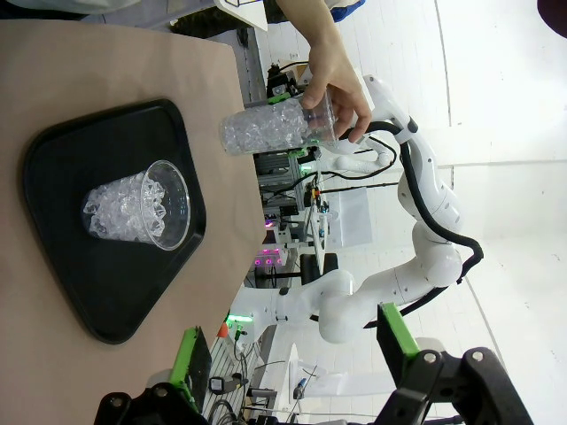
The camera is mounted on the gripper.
1. is point [488, 49] closer than 2 meters to the camera
True or false?
False
2. Say which is more distant from the camera: point [536, 78] or point [104, 173]. Reply in plain English.
Between point [536, 78] and point [104, 173], the object deeper in the scene is point [536, 78].
3. Need the closer of point [433, 69] and point [397, 231] to the camera. Reply in plain English.
In this photo, of point [433, 69] and point [397, 231], the one closer to the camera is point [433, 69].
4. i need the depth for point [559, 241]
Give it in m. Reply in plain English.
Looking through the camera, point [559, 241] is about 3.06 meters away.
